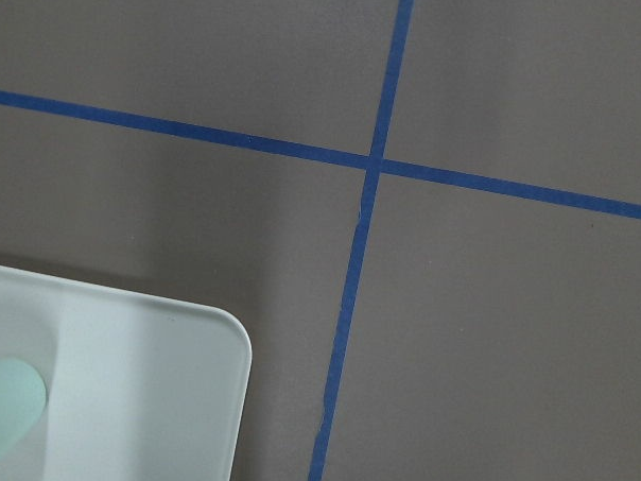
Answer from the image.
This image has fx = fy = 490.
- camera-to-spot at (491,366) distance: 368 mm
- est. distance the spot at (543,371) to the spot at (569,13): 262 mm
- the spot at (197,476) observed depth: 370 mm
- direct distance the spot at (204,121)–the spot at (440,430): 291 mm
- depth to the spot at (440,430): 371 mm
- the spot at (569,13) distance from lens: 353 mm
